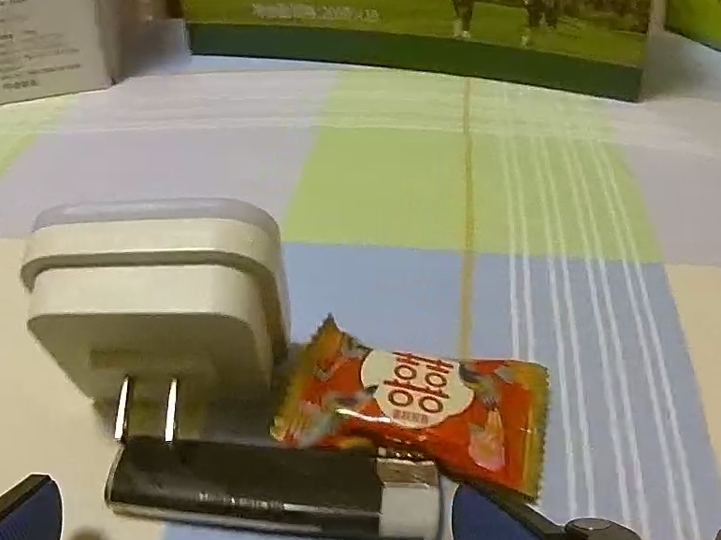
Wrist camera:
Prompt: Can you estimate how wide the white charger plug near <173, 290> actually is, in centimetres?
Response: 4.3 cm

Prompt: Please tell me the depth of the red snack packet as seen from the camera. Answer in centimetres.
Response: 16.7 cm

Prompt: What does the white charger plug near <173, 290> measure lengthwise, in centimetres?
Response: 6.1 cm

